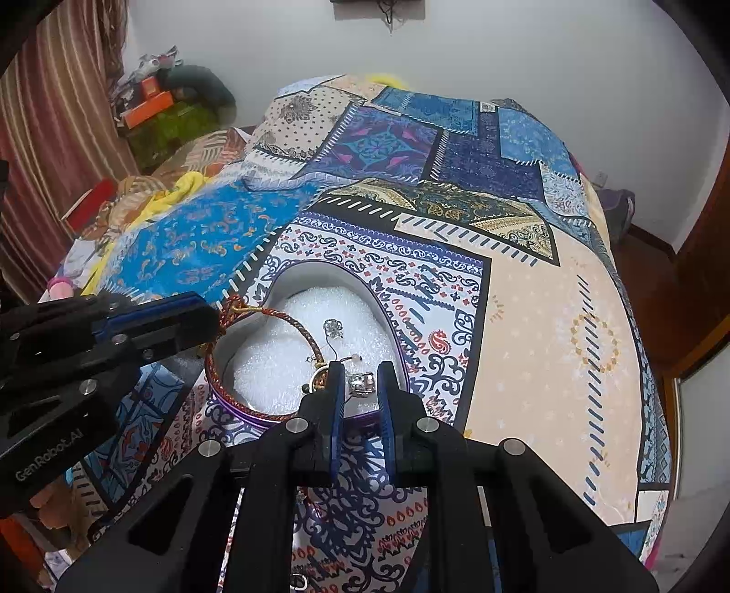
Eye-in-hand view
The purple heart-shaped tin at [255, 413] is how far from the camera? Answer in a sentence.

The purple heart-shaped tin at [255, 413] is at a depth of 11.3 cm.

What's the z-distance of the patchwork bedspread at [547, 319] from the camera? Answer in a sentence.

The patchwork bedspread at [547, 319] has a depth from the camera of 17.8 cm.

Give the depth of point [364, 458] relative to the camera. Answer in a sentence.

The distance from the camera to point [364, 458] is 12.8 cm.

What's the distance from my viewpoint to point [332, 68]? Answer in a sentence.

Point [332, 68] is at a depth of 103.1 cm.

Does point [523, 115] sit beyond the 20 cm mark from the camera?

yes

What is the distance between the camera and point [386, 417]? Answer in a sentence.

The distance between the camera and point [386, 417] comes out to 8.4 cm.

